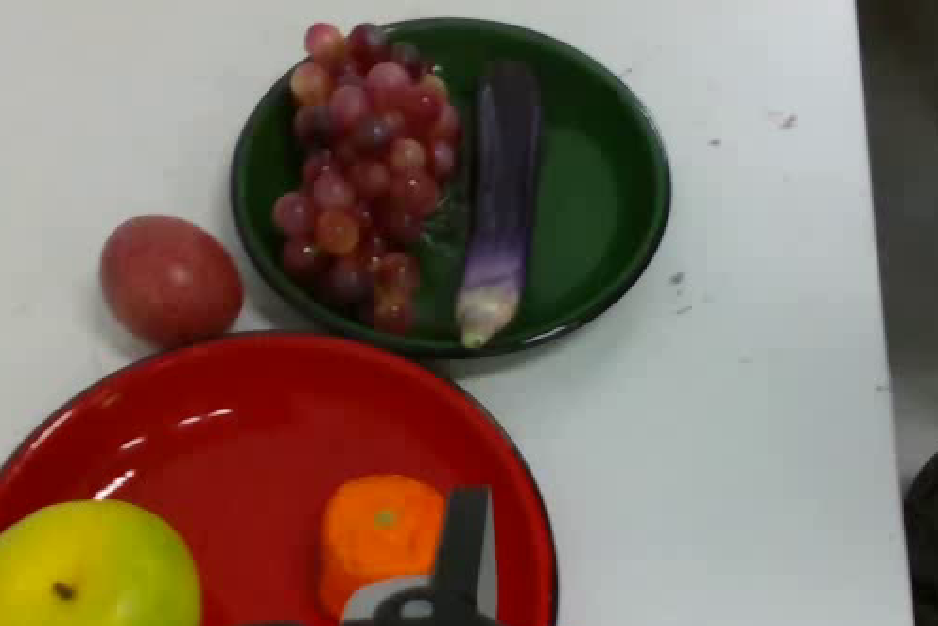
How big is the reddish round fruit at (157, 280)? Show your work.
Actual size ≈ 5.7 cm
Edge pixels: (104, 294), (232, 262)
Size in the image = √((232 - 104)² + (294 - 262)²) = 132 px
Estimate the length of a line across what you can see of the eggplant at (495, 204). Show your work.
Actual size ≈ 3.1 cm
Edge pixels: (473, 202), (535, 208)
Size in the image = √((535 - 473)² + (208 - 202)²) = 62 px
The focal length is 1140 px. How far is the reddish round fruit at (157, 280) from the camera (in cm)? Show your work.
Distance = focal length × actual size / size in the image = 1140 × 5.7 / 132 = 49.2 cm
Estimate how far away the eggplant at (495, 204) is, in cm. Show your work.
Distance = focal length × actual size / size in the image = 1140 × 3.1 / 62 = 57.0 cm
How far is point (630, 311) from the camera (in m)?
0.579
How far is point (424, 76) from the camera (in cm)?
60.4
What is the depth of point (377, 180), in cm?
55.9
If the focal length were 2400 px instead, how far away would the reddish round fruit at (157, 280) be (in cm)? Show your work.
Distance = focal length × actual size / size in the image = 2400 × 5.7 / 132 = 103.6 cm
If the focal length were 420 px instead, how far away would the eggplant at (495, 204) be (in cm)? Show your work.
Distance = focal length × actual size / size in the image = 420 × 3.1 / 62 = 21.0 cm
